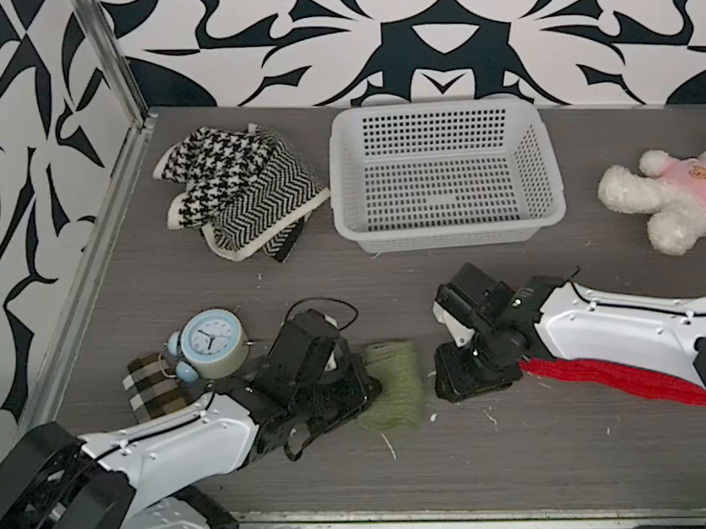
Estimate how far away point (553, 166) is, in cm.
101.2
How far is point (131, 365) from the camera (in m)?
0.871
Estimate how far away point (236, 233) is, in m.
0.966
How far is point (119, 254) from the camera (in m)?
1.031
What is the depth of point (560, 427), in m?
0.862
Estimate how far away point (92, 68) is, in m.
1.127
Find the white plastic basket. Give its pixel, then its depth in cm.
(408, 174), 112.0 cm
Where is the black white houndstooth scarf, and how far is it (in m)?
(245, 189), 0.967 m
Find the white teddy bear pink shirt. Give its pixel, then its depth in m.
(685, 198), 1.006 m
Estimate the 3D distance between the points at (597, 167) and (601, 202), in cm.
5.7
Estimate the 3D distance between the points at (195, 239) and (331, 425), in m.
0.392
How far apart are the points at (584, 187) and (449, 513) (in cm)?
50.8
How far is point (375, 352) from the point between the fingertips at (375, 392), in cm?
6.4
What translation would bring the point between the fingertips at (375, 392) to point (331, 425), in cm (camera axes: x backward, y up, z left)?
8.7, -1.2, 4.9
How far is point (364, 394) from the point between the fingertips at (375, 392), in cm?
11.1
